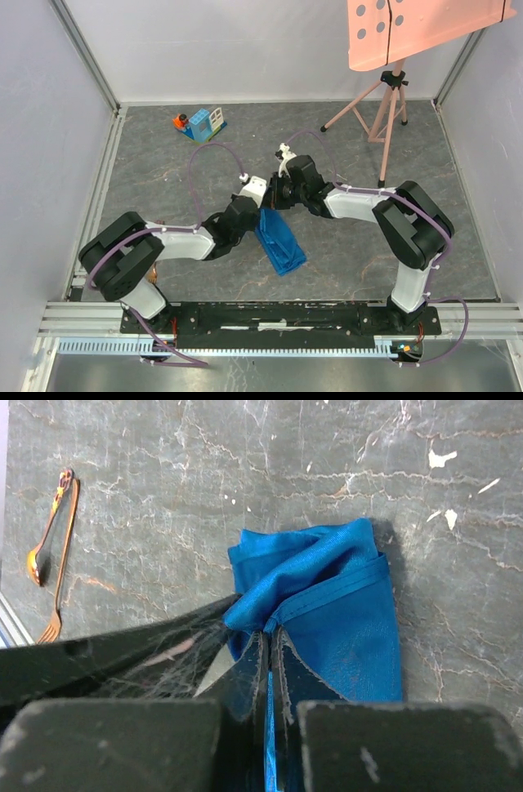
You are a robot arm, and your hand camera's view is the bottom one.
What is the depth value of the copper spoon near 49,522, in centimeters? 37.6
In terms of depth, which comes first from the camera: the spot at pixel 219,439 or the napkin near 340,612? napkin near 340,612
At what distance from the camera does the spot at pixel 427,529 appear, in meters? 0.149
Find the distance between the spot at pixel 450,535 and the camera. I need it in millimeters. 144
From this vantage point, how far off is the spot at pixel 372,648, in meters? 0.157
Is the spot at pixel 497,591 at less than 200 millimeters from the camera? yep
